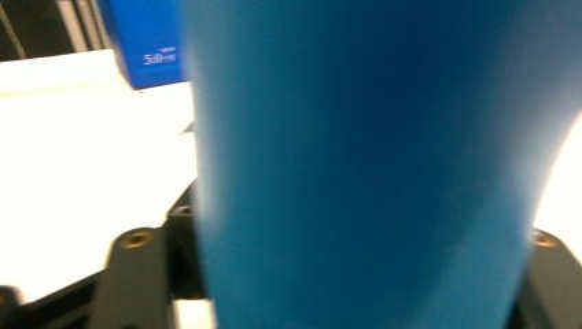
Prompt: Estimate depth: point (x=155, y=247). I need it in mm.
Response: 77 mm

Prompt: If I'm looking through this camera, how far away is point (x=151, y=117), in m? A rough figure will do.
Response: 0.27 m

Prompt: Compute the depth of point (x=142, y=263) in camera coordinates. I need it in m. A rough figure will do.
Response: 0.07 m

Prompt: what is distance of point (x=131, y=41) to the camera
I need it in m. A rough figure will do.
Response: 0.30 m

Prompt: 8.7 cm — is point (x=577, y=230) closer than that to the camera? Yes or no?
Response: No

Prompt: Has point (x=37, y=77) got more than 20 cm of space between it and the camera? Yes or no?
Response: Yes

